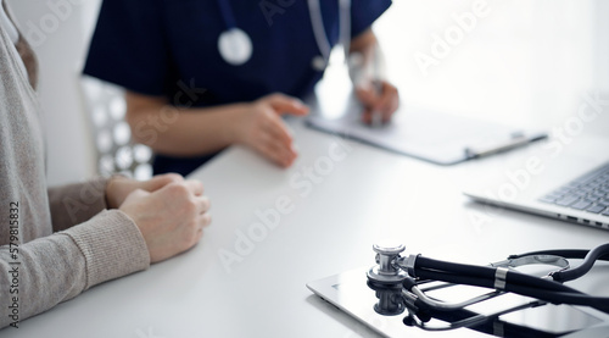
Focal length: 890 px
Okay, and how long is the clipboard (inches)? Number only.
Answer:
12.1
What's the camera's distance to the stethoscope chest piece at pixel (235,46) (inches)? Number only.
Answer:
48.5
Determine whether the stethoscope chest piece at pixel (235,46) is narrower than 4 inches. (Y/N)
Answer:
Y
